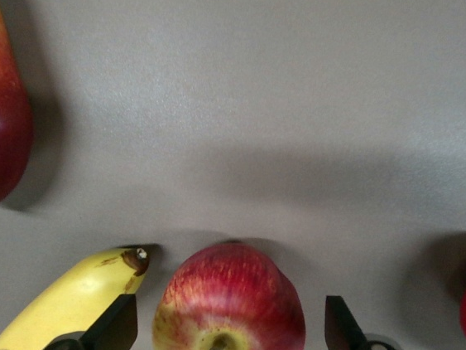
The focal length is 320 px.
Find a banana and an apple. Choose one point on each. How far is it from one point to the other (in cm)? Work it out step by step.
Banana: pixel (69, 306), depth ≈ 16.5 cm
Apple: pixel (228, 324), depth ≈ 13.2 cm
Gap in the image plane ≈ 8.5 cm
Depth gap = 16.5 − 13.2 = 3.3 cm
Total distance = √(gap in the image plane² + depth gap²) = √(8.5² + 3.3²) = 9.1 cm
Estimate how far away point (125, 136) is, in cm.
18.4
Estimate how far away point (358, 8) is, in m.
0.170
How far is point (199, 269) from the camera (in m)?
0.144
